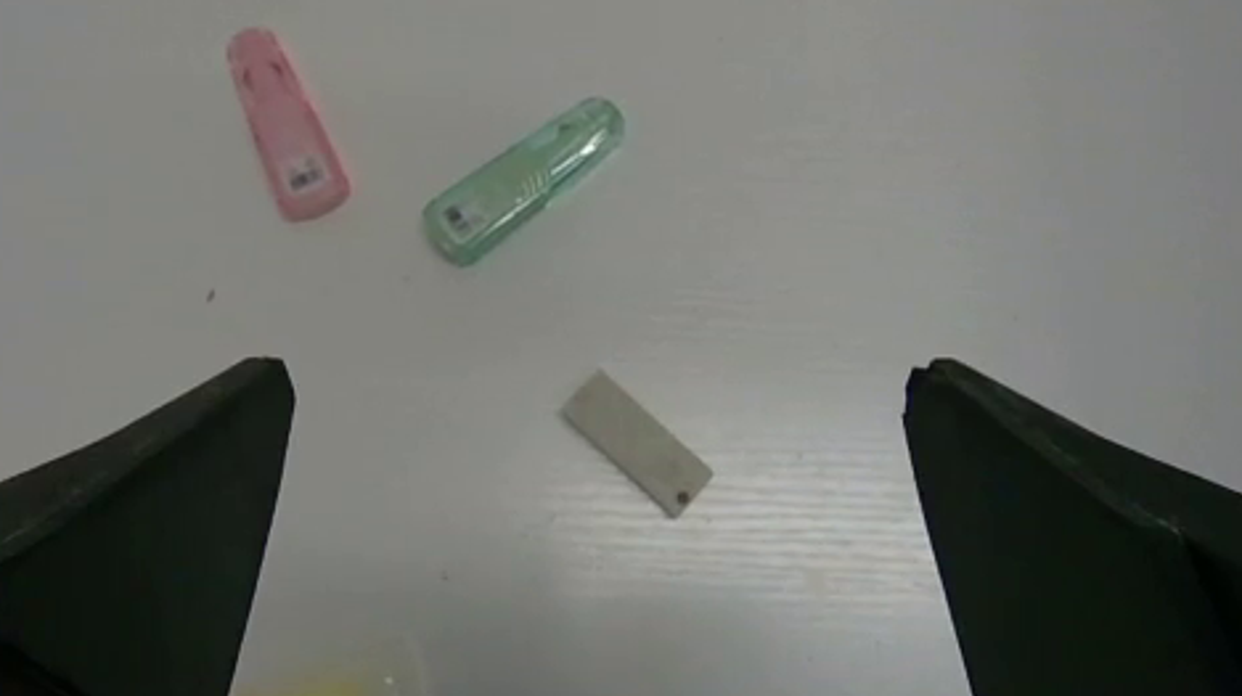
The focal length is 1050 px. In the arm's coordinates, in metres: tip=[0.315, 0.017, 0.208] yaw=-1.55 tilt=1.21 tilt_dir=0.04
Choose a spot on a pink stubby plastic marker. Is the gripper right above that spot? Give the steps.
Pink stubby plastic marker: at (287, 120)
Spot straight below the gripper: (640, 514)
Error right in the image: about -0.133 m
Error up in the image: about 0.148 m
Image right, in the arm's axes = (cos(yaw), sin(yaw)) = (cos(-1.55), sin(-1.55)) = (0.021, -1.000)
Image up, in the arm's axes = (-sin(yaw), cos(yaw)) = (1.000, 0.021)
Move = error right * image right + error up * image up = -0.133 * (0.021, -1.000) + 0.148 * (1.000, 0.021) = (0.145, 0.136) m
New position = tip + move = (0.315, 0.017) + (0.145, 0.136) = (0.460, 0.153) m
Distance to move = sqrt(0.145^2 + 0.136^2) = 0.199 m
Lined up (within 0.02 m)? 0.199 >= 0.02, so no
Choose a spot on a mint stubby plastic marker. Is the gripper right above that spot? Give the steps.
Mint stubby plastic marker: at (525, 181)
Spot straight below the gripper: (640, 514)
Error right in the image: about -0.041 m
Error up in the image: about 0.120 m
Image right, in the arm's axes = (cos(yaw), sin(yaw)) = (cos(-1.55), sin(-1.55)) = (0.021, -1.000)
Image up, in the arm's axes = (-sin(yaw), cos(yaw)) = (1.000, 0.021)
Move = error right * image right + error up * image up = -0.041 * (0.021, -1.000) + 0.120 * (1.000, 0.021) = (0.119, 0.044) m
New position = tip + move = (0.315, 0.017) + (0.119, 0.044) = (0.434, 0.061) m
Distance to move = sqrt(0.119^2 + 0.044^2) = 0.127 m
Lined up (within 0.02 m)? 0.127 >= 0.02, so no
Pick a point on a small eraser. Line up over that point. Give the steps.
Small eraser: at (636, 445)
Spot straight below the gripper: (640, 514)
Error right in the image: about -0.001 m
Error up in the image: about 0.023 m
Image right, in the arm's axes = (cos(yaw), sin(yaw)) = (cos(-1.55), sin(-1.55)) = (0.021, -1.000)
Image up, in the arm's axes = (-sin(yaw), cos(yaw)) = (1.000, 0.021)
Move = error right * image right + error up * image up = -0.001 * (0.021, -1.000) + 0.023 * (1.000, 0.021) = (0.023, 0.001) m
New position = tip + move = (0.315, 0.017) + (0.023, 0.001) = (0.338, 0.018) m
Distance to move = sqrt(0.023^2 + 0.001^2) = 0.023 m
Lined up before moving (within 0.02 m)? 0.023 >= 0.02, so no
